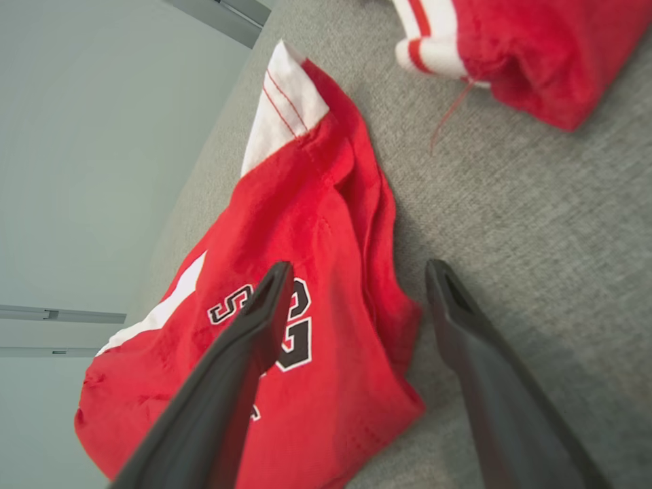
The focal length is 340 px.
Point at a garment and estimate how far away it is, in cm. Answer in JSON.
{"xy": [545, 49], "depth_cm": 7.1}
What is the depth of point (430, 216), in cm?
11.0
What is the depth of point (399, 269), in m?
0.12
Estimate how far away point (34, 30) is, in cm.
46.9
